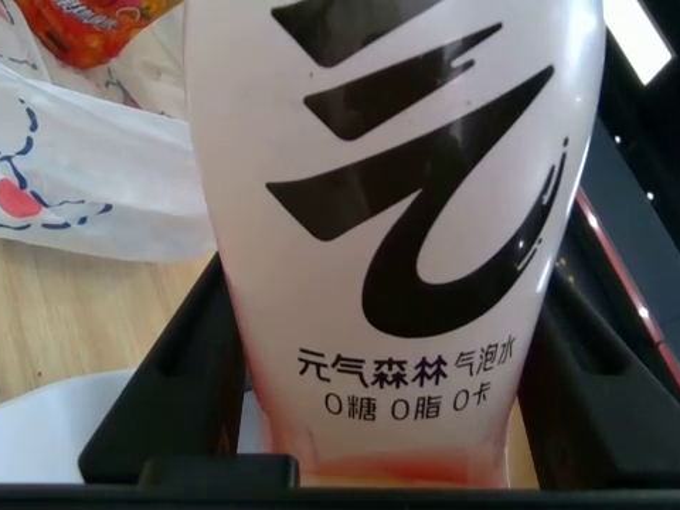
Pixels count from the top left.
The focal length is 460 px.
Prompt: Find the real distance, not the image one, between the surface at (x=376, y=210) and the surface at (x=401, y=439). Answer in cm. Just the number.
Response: 4.5

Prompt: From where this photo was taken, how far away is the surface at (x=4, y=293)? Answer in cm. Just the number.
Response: 17.8

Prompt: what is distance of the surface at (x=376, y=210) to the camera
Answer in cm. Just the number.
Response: 6.1

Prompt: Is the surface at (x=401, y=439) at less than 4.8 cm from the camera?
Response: no

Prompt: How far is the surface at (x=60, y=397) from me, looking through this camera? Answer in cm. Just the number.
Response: 11.6

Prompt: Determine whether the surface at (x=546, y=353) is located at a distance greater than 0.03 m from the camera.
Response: yes

